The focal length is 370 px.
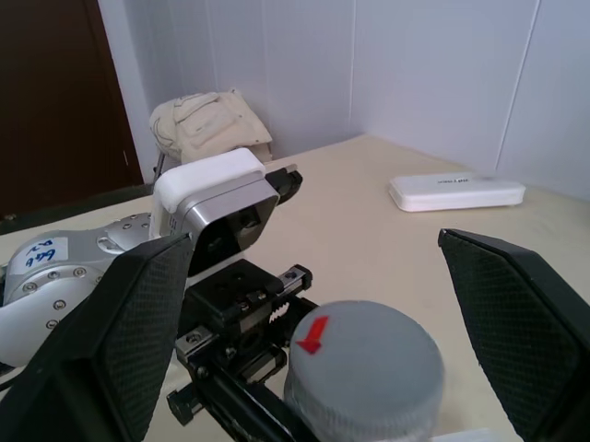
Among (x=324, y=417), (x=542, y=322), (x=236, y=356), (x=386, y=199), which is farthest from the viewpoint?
(x=386, y=199)

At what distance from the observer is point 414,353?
116 mm

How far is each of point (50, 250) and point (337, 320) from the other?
0.164 metres

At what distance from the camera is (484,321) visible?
81 mm

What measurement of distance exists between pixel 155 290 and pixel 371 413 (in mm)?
69

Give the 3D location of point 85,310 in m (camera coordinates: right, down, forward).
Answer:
(-0.035, 0.017, 0.063)

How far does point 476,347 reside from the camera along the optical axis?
85mm

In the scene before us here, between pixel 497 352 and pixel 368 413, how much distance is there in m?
0.042

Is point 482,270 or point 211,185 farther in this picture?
point 211,185

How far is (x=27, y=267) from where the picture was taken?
19.0 centimetres

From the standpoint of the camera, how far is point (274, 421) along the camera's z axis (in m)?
0.132

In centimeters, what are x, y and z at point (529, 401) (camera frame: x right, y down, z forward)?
(4.4, 3.5, 6.7)

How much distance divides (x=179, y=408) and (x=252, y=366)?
0.035 m

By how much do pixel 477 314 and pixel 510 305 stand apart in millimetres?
13

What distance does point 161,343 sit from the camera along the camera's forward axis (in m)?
0.079

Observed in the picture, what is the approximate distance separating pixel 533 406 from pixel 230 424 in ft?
0.362

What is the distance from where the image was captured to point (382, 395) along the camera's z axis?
0.342ft

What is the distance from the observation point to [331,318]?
128mm

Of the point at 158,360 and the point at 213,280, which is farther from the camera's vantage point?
the point at 213,280

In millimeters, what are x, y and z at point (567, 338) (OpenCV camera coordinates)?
(45, 21, 59)

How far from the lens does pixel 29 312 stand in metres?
0.182

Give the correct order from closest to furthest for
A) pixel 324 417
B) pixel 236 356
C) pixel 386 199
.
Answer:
pixel 324 417 < pixel 236 356 < pixel 386 199

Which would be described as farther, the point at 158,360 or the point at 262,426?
the point at 262,426
